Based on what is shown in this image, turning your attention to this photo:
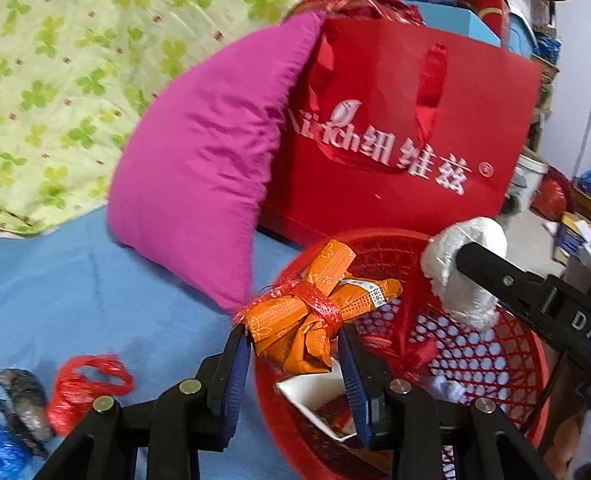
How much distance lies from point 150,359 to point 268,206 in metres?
0.274

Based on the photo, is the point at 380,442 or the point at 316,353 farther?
the point at 316,353

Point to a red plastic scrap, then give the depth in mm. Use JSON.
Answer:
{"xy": [85, 387], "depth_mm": 201}

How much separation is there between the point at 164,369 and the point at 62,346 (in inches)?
6.75

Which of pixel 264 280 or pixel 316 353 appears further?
pixel 264 280

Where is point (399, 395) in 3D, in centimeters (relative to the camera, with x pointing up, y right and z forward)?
(-4.2, 2.9, 6.8)

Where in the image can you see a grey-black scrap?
(23, 399)

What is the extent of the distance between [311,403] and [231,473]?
0.471ft

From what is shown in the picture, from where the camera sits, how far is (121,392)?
0.236m

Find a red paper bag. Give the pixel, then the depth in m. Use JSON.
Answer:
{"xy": [410, 131], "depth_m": 0.275}

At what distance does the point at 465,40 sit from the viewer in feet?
0.671

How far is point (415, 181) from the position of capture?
11.68 inches

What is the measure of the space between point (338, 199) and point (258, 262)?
0.152m

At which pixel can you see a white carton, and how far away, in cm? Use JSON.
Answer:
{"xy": [320, 394], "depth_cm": 15.4}

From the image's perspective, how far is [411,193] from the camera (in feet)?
0.996

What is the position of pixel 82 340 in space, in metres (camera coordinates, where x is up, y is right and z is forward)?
(-0.129, -0.285, 0.294)

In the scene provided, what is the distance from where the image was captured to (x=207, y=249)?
1.047ft

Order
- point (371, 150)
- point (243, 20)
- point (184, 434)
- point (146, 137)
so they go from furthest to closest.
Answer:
point (243, 20)
point (146, 137)
point (371, 150)
point (184, 434)

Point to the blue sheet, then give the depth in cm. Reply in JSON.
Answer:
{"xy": [77, 293], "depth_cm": 35.8}

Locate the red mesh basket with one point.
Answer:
[523, 349]

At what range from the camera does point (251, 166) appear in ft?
1.017

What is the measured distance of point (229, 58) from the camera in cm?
31.6

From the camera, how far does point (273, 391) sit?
0.147m
